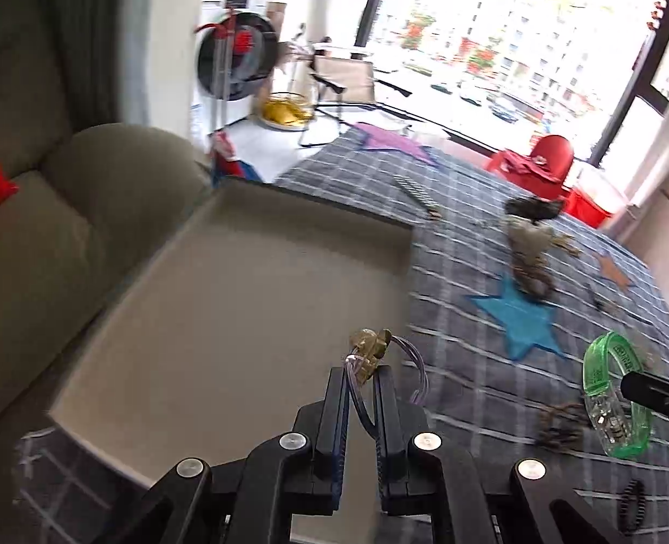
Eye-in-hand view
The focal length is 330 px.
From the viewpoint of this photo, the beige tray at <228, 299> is 26 cm away.
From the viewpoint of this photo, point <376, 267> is 32 cm away.
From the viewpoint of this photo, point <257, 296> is 27 cm away.
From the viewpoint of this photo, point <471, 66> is 172 cm away.
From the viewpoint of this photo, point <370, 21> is 170 cm away.
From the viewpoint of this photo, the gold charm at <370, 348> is 13 cm away.
